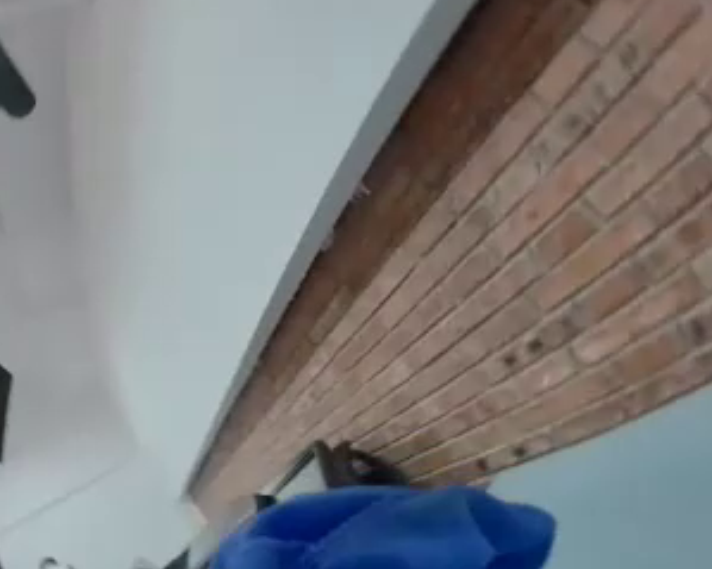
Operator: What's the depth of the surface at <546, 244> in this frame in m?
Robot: 0.63
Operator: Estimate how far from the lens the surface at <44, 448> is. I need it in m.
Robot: 2.48
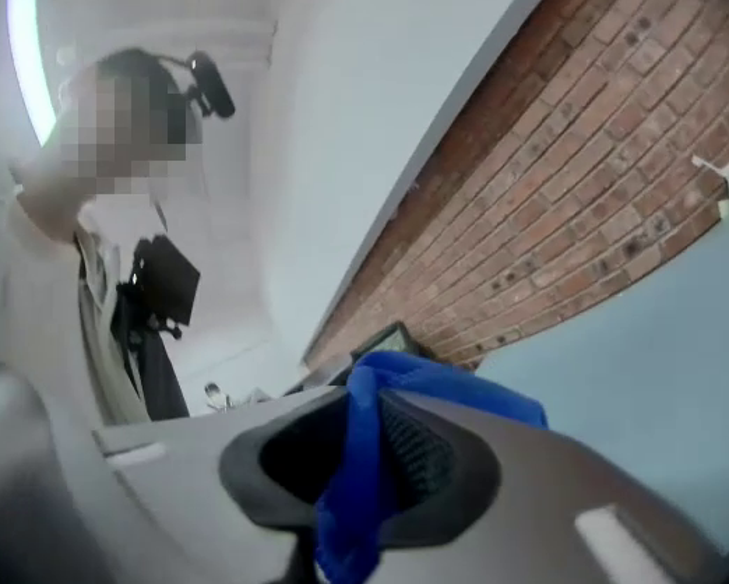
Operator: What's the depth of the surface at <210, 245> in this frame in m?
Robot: 2.32
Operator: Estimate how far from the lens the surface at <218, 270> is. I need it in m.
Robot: 2.82
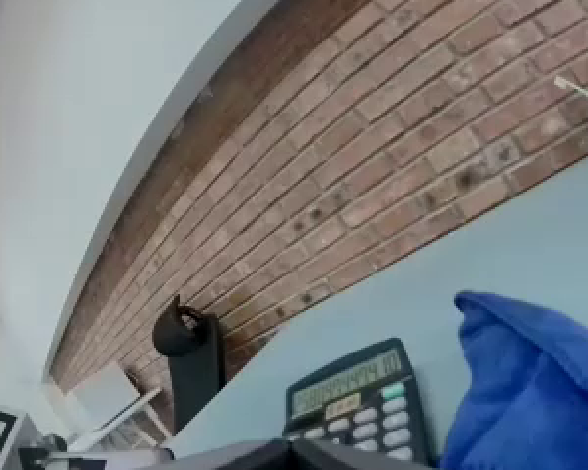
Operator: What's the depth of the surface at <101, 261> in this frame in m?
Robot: 1.29
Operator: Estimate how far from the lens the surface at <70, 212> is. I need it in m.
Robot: 1.06
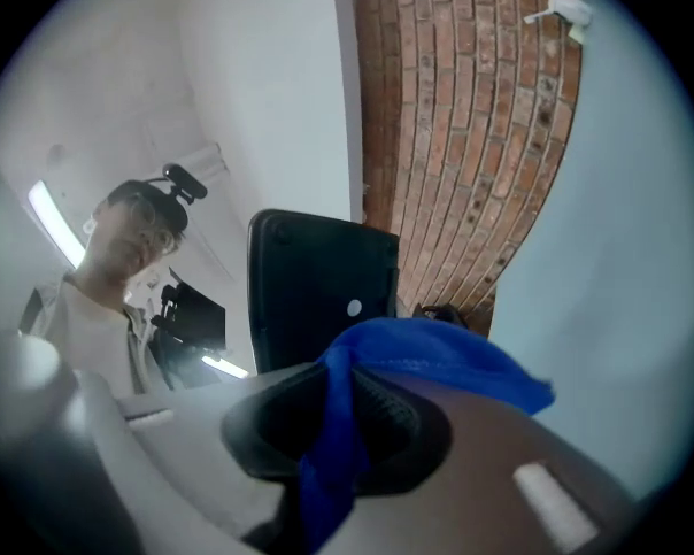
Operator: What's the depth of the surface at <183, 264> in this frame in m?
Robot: 1.47
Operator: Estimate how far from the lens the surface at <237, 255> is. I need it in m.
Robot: 1.97
